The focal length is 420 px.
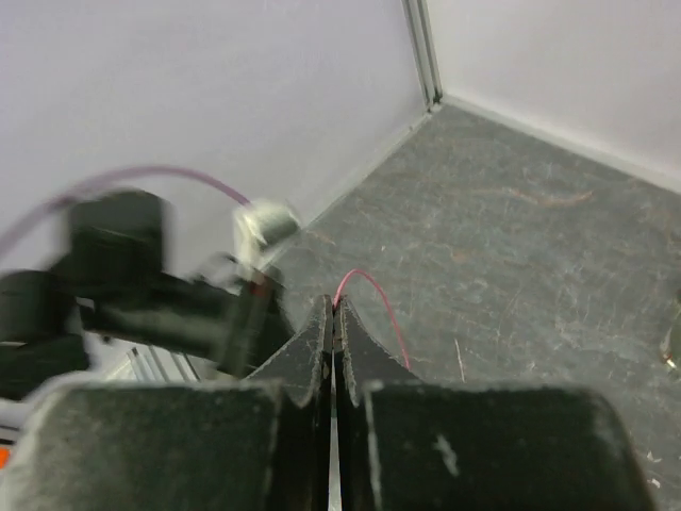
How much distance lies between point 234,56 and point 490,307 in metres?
0.522

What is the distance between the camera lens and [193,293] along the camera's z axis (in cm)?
31.9

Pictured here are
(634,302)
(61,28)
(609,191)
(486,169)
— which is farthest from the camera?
(486,169)

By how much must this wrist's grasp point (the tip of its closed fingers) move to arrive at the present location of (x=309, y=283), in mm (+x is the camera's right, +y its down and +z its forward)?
(-49, 29, 572)

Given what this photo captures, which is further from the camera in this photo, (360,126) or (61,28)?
(360,126)

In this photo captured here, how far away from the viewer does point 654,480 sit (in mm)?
430

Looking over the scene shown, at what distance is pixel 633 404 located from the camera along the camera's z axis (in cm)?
47.0

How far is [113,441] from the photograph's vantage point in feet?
0.104

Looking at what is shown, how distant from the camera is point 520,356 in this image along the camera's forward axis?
0.540 m

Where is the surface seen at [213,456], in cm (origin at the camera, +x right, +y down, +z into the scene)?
(-0.9, 1.5, 3.1)

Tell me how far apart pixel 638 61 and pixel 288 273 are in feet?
1.958

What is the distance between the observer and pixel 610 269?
0.558 m

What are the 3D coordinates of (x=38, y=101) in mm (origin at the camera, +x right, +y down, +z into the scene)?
(-363, -187, 498)

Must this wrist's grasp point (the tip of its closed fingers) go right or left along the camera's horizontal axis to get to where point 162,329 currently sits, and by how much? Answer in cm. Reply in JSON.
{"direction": "left", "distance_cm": 12.9}

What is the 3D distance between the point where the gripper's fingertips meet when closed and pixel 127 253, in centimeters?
18.7

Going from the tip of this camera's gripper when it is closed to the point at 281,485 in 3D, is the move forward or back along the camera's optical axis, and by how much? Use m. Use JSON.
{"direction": "back", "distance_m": 0.107}

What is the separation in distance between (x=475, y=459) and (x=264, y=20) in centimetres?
69.6

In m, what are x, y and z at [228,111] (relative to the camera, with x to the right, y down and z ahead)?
(-0.174, -0.228, 0.652)

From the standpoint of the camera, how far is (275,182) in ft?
2.564

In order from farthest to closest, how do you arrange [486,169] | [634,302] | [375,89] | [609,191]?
[375,89], [486,169], [609,191], [634,302]

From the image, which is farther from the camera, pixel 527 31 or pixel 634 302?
pixel 527 31

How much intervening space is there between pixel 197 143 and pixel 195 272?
0.247 meters

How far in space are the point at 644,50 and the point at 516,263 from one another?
0.310 m

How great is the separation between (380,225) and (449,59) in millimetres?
359

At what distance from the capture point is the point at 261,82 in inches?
26.00

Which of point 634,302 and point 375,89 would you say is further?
point 375,89

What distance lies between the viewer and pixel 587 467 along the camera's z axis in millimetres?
30
